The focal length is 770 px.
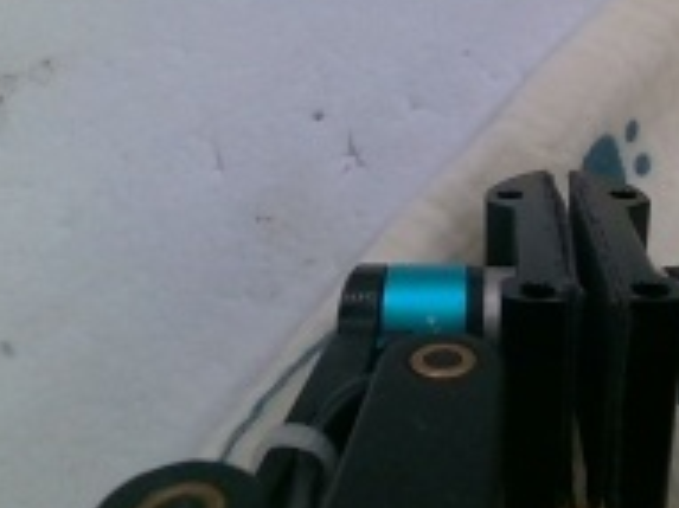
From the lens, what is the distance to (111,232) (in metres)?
0.120

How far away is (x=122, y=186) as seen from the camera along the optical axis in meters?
0.124

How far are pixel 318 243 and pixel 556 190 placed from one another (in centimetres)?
3.9

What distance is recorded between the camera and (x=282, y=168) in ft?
0.405

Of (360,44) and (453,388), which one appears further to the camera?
(360,44)

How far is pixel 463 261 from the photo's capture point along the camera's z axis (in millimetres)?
99

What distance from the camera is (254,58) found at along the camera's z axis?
132mm

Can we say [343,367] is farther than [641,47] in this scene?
No

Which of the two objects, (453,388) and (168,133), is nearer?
(453,388)

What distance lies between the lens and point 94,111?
0.424 feet

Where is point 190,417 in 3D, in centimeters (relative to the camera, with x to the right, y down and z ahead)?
(-1.9, 2.1, 10.9)

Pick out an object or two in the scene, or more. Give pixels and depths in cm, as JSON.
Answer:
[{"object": "pale blue mat", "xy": [87, 79], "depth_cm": 13.2}]

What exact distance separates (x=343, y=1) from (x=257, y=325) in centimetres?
6.1

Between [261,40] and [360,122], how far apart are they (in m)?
0.024

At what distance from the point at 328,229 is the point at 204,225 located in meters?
0.018

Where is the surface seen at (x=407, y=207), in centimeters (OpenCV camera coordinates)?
(1.0, -0.7, 11.4)

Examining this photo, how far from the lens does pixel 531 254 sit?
8.0cm

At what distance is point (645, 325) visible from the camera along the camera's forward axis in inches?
2.74
